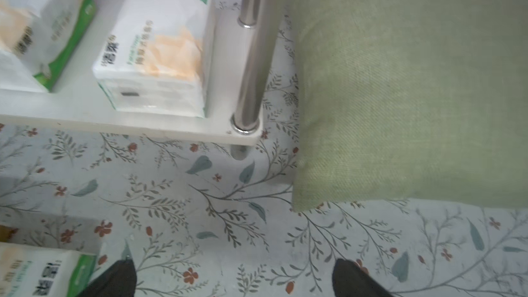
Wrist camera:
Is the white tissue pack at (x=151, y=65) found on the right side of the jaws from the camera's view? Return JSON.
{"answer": false}
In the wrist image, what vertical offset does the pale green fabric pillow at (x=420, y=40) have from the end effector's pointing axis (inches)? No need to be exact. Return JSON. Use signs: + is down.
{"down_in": -3}
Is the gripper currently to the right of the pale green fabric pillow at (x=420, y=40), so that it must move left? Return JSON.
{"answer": false}
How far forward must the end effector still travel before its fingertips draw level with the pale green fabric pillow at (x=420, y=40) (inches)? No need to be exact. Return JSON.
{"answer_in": 6}
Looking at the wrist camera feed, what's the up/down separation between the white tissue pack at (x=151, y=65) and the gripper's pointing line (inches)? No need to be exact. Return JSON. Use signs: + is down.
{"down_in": -3}
